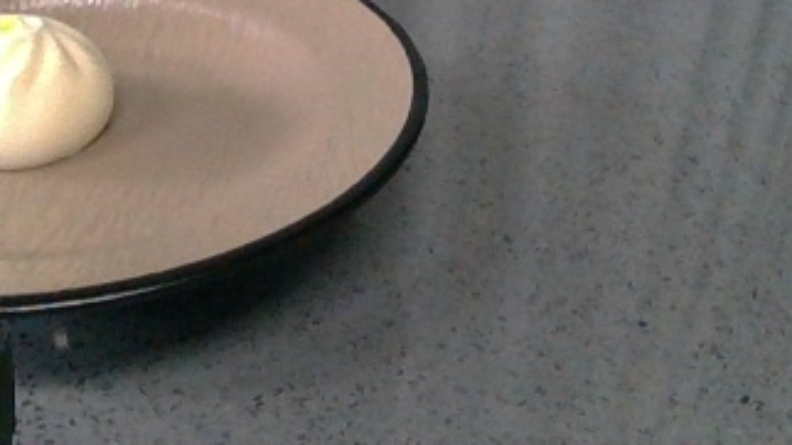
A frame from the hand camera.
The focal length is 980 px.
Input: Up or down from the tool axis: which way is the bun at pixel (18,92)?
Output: down
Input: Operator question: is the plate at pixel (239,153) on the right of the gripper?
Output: no
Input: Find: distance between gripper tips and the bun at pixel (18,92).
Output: 8.5 in
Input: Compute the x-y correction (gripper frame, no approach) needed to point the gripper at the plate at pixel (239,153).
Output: left by 1.2 in, down by 3.6 in
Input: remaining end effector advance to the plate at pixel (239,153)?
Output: 7.6 in
